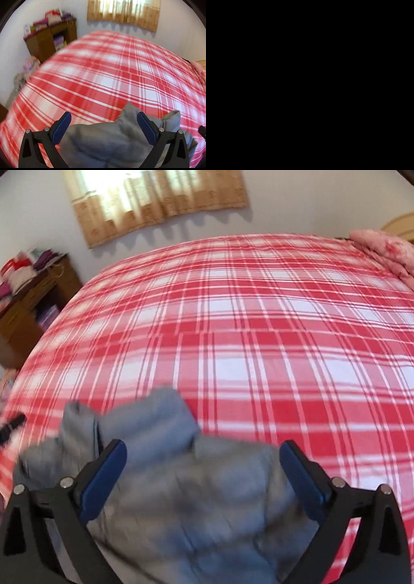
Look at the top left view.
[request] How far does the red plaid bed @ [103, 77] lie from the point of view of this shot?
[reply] About 29.0 cm
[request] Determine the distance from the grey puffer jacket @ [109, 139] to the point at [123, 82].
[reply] About 20.2 cm
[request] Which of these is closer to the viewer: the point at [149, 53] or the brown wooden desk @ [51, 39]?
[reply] The point at [149, 53]
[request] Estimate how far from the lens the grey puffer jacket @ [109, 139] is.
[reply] About 13.6 cm
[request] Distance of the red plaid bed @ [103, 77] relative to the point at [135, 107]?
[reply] About 16.2 cm
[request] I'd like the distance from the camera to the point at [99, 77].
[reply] About 28.8 cm
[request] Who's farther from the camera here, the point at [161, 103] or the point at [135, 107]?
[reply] The point at [161, 103]
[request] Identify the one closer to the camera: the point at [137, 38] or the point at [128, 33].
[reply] The point at [137, 38]
